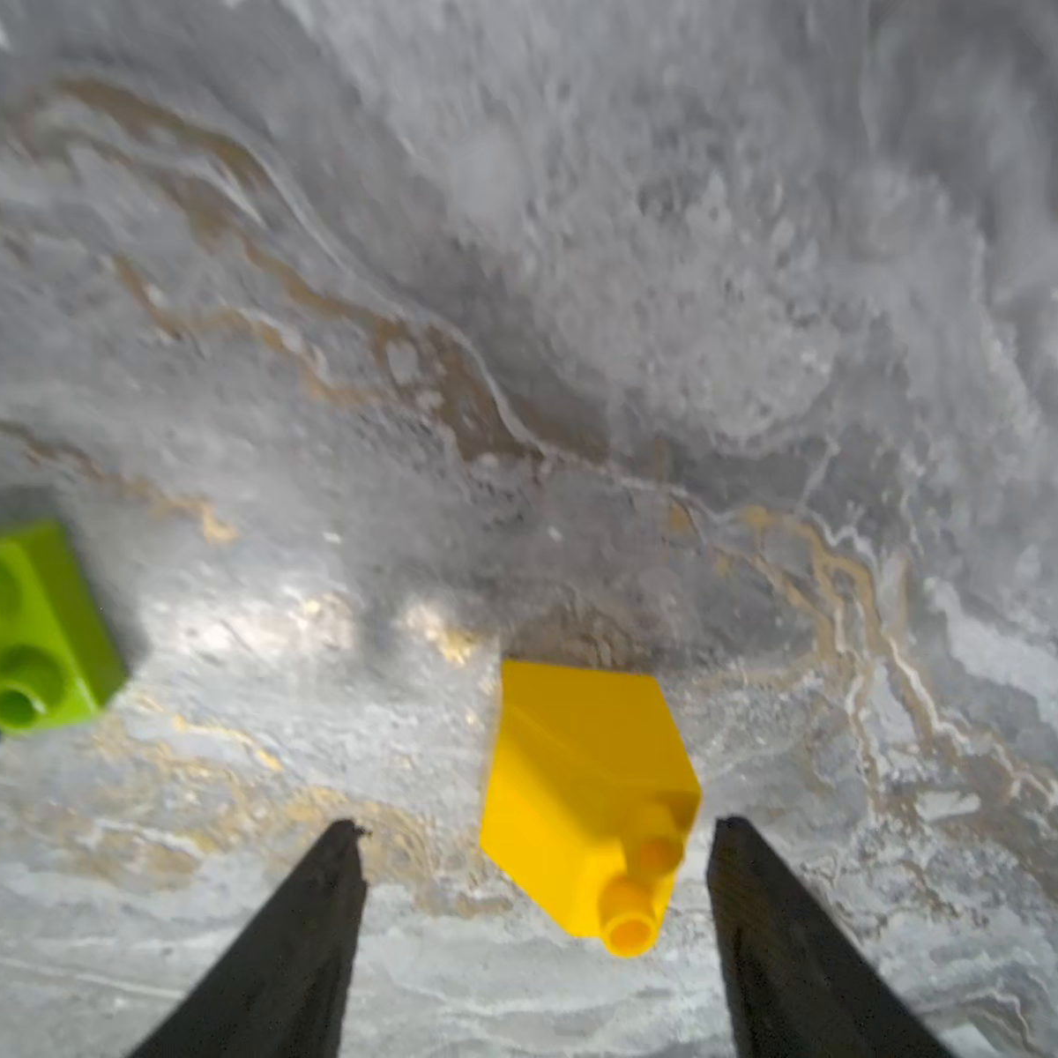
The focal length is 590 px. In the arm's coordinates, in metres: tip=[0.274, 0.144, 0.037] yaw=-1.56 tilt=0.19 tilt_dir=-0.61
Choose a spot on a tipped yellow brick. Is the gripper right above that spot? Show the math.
Tipped yellow brick: pixel (584, 780)
Spot straight below the gripper: (548, 856)
Error right in the image ≈ 0.005 m
Error up in the image ≈ 0.013 m
Image right, in the arm's axes = (cos(yaw), sin(yaw)) = (cos(-1.56), sin(-1.56)) = (0.011, -1.000)
Image up, in the arm's axes = (-sin(yaw), cos(yaw)) = (1.000, 0.011)
Move = error right × image right + error up × image up = 0.005 × (0.011, -1.000) + 0.013 × (1.000, 0.011) = (0.013, -0.005) m
Goal = tip + move = (0.274, 0.144) + (0.013, -0.005) = (0.287, 0.139) m
Distance to move = √(0.013² + (-0.005)²) = 0.014 m
Lined up (within 0.02 m)? 0.014 < 0.02, so yes
